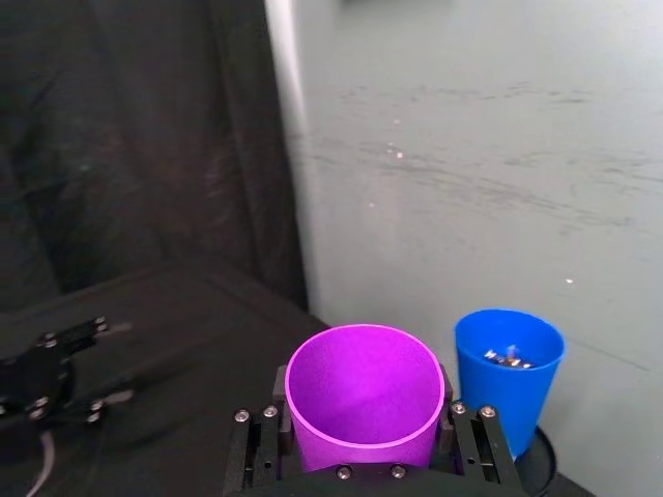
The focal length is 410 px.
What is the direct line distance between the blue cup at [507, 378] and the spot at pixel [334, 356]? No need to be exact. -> 12 centimetres
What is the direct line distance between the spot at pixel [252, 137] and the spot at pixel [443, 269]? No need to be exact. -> 47 centimetres
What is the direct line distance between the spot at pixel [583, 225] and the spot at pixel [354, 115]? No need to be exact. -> 46 centimetres
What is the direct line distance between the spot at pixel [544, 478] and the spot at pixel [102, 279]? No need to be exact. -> 81 centimetres
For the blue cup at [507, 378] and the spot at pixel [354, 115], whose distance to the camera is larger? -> The spot at pixel [354, 115]
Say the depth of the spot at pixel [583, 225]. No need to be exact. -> 52 centimetres
